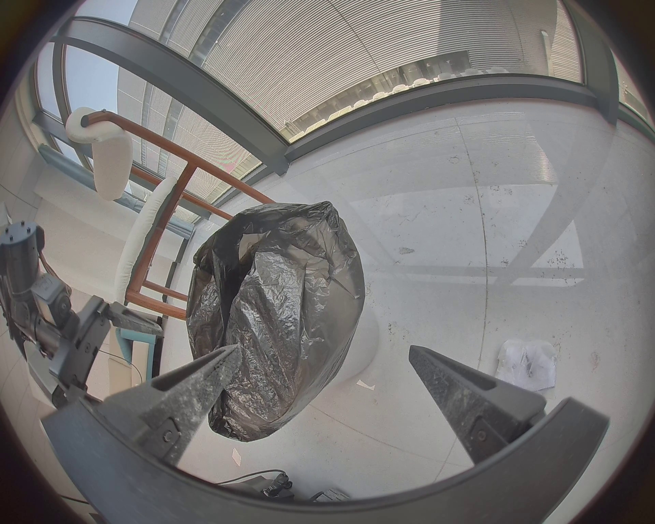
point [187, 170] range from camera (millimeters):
359
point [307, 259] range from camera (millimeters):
159
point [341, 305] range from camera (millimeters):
142
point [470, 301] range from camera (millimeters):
248
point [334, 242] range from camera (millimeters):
161
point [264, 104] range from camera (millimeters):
595
